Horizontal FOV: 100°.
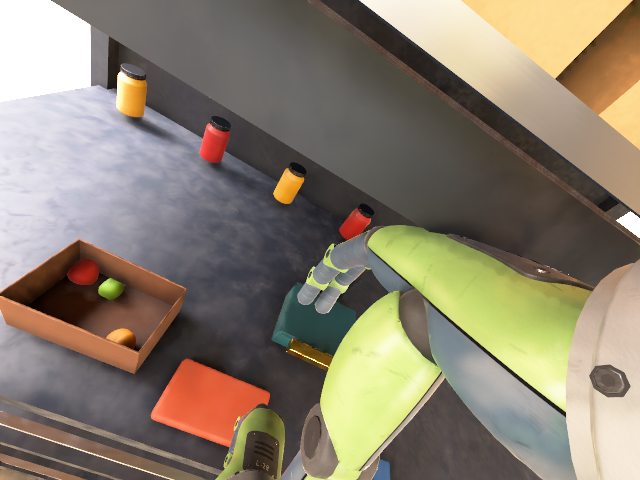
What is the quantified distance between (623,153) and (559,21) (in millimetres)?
276

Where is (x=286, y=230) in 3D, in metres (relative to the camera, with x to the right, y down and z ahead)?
(-0.101, -0.029, 0.810)

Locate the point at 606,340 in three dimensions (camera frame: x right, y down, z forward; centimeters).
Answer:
(4.1, 1.4, 3.8)

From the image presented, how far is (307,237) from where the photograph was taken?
0.838m

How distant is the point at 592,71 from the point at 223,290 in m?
0.642

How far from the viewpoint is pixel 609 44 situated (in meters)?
0.289

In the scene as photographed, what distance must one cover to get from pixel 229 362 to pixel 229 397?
0.063 metres

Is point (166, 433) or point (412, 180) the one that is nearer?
point (412, 180)

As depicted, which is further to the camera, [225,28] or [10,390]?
[10,390]

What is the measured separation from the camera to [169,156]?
2.530 feet

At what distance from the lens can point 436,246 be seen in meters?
0.085

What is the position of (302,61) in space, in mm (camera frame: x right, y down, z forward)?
(-5, -49, 75)

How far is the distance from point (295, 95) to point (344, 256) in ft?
0.319

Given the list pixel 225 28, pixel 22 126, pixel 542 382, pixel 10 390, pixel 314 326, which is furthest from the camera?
pixel 22 126

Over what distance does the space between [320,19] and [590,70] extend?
1.294ft

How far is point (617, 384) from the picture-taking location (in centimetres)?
3.5

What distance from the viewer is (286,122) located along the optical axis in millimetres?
85

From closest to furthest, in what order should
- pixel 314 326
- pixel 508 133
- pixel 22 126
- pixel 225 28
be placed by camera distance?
pixel 225 28
pixel 314 326
pixel 22 126
pixel 508 133

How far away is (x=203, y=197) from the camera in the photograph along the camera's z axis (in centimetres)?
72.9

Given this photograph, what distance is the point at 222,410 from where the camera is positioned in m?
0.415

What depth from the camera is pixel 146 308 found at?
0.464 metres

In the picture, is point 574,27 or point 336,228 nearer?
point 574,27

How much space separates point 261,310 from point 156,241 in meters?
0.266
